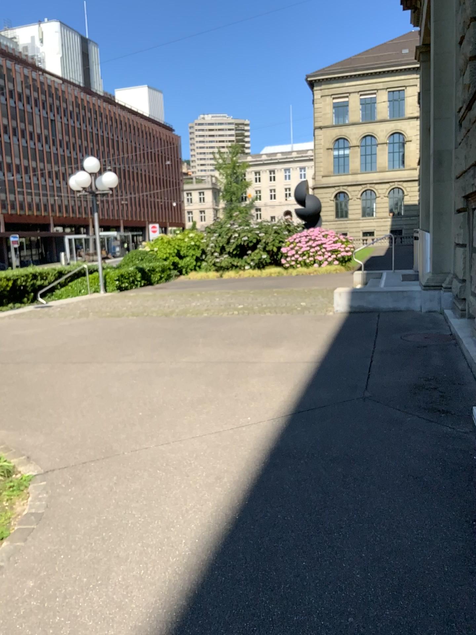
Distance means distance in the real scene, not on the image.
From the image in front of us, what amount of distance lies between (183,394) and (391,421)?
1924 mm

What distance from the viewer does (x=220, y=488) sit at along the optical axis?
3.20 meters

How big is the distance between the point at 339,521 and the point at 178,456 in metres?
1.31

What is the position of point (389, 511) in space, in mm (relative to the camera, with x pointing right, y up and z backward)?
(813, -1070, -2842)

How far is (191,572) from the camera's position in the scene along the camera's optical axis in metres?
2.43

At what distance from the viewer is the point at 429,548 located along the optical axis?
2.51 m

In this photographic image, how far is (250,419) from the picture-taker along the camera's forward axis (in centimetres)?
433

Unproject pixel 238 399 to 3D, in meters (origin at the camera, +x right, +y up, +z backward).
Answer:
(0.01, -0.81, -4.83)

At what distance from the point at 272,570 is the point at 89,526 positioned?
1049 mm

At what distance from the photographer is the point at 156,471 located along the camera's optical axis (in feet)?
11.4

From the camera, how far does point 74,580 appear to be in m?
2.41

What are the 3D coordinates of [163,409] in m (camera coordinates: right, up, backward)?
(-0.64, -0.86, -4.61)

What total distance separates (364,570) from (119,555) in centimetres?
116

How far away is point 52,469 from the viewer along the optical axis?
3529mm

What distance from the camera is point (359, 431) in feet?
12.9

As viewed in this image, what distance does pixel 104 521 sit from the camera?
114 inches
